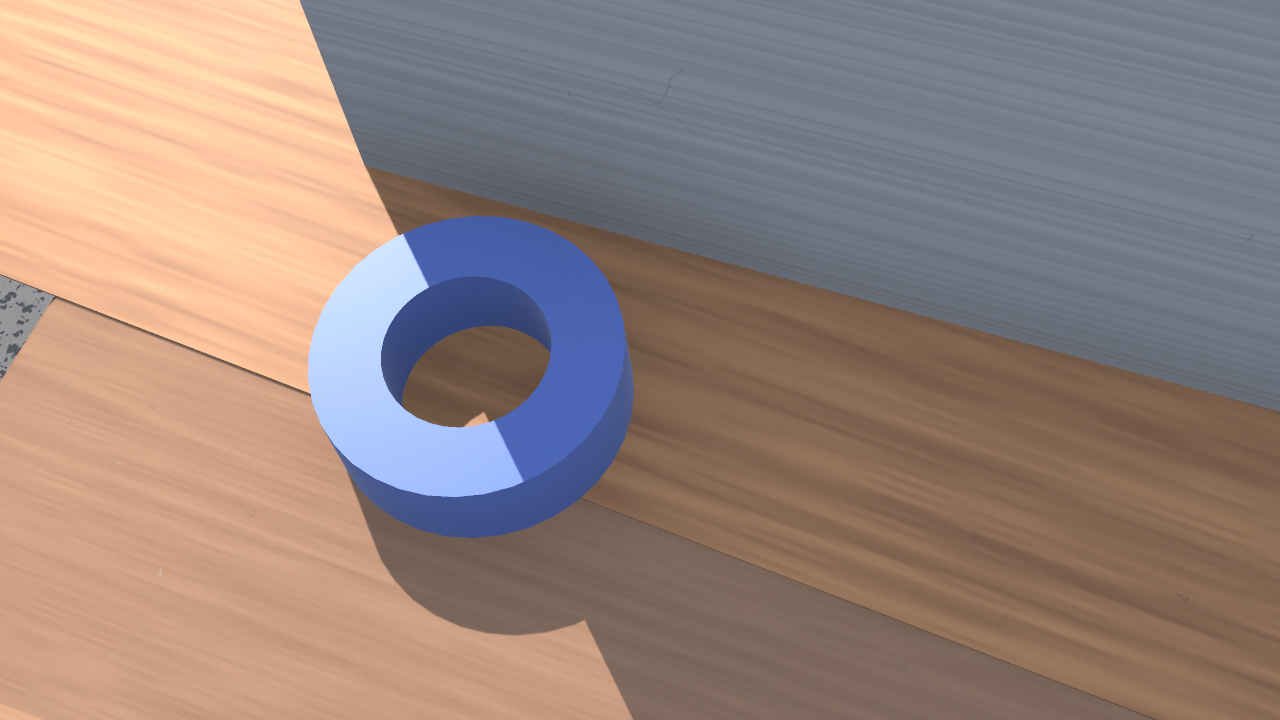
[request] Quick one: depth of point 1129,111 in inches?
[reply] It's roughly 9.9 inches from the lens.
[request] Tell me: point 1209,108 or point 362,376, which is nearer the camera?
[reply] Looks like point 1209,108.
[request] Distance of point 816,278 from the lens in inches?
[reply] Maybe 12.8 inches.
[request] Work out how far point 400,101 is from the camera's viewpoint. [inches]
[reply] Point 400,101 sits about 12.8 inches away.
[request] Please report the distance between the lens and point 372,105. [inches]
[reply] Its depth is about 13.0 inches.
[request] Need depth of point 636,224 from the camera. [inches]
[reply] Close to 13.1 inches.
